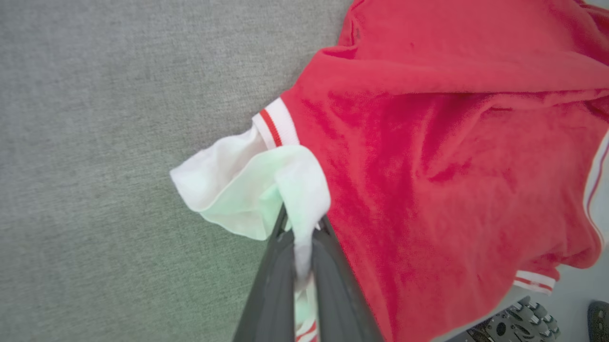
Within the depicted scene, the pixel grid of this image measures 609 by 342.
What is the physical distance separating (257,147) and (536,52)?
0.793 ft

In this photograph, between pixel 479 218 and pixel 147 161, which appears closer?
pixel 147 161

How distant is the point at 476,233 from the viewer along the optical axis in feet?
0.50

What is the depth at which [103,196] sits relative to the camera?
4.52 inches

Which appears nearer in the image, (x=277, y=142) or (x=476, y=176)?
(x=277, y=142)

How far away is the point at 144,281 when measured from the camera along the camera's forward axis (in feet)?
0.39

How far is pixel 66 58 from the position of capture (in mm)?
117

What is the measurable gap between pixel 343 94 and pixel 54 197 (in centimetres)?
15.6

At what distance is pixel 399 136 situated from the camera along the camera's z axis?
5.77 inches

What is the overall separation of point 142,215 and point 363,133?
12.9 cm

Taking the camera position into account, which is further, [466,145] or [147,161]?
[466,145]

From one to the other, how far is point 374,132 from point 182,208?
117 millimetres

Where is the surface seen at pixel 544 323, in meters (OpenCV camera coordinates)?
(0.443, 0.294, 0.392)

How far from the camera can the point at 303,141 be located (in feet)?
0.41

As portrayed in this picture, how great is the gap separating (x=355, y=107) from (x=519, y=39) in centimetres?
16.9

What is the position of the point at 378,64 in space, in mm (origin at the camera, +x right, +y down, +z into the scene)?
(41, -55, 127)

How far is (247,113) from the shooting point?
0.13m

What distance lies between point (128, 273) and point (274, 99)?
121 mm

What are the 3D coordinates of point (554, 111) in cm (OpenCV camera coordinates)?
(20.6, -4.3, 18.0)

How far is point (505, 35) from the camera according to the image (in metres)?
0.18

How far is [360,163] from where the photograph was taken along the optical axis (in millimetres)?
139
